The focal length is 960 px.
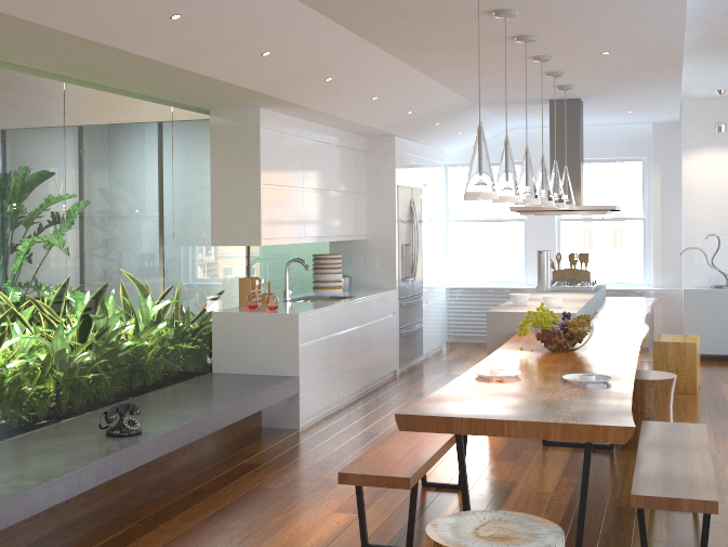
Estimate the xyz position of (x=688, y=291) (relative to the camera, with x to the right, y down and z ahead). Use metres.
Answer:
(3.32, 0.19, 9.86)

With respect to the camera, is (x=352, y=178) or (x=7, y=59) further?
(x=352, y=178)

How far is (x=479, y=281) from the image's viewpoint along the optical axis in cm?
1160

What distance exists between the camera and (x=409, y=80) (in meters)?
7.02

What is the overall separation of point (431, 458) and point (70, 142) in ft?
8.72

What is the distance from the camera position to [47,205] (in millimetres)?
5109

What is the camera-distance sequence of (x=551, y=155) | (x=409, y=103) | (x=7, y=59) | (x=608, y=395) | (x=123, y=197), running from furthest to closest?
(x=551, y=155) > (x=409, y=103) > (x=123, y=197) > (x=7, y=59) > (x=608, y=395)

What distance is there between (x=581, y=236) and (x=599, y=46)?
18.0ft

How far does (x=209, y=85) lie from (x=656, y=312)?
22.4ft

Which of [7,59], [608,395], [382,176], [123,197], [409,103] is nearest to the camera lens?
[608,395]

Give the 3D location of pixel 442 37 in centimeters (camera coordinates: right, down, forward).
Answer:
(46, -139, 558)

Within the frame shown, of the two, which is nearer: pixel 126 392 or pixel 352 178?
pixel 126 392

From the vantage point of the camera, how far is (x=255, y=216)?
6.80 meters

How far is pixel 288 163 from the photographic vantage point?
726 centimetres

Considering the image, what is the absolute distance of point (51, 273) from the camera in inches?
203

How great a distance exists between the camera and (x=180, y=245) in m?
6.50

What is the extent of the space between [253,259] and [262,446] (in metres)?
1.87

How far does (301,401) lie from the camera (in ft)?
22.3

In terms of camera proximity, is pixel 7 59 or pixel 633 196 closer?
pixel 7 59

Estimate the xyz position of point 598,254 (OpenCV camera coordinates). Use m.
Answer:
(2.72, -0.23, 11.15)

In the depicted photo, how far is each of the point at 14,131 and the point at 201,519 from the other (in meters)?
2.16

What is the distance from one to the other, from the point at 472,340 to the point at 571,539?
719 centimetres

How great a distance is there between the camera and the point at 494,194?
13.9 ft
